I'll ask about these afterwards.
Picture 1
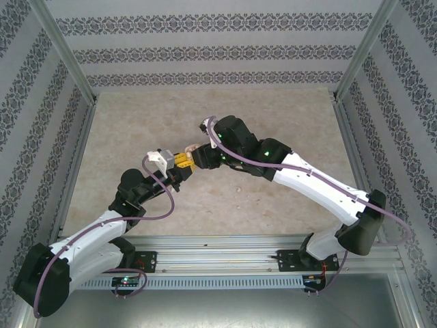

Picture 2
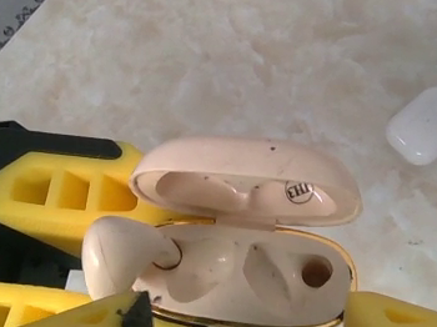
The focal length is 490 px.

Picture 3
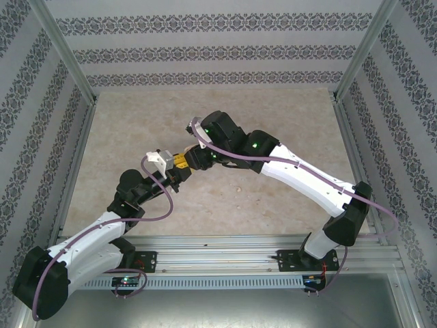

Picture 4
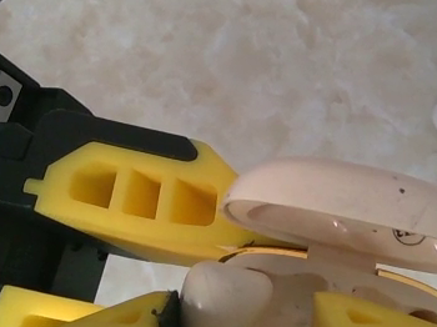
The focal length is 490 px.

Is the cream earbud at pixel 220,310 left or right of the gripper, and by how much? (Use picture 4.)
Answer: left 5 millimeters
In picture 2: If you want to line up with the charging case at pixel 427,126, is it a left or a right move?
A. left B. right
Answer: B.
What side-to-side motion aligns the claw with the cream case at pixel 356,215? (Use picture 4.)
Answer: right 19 millimeters
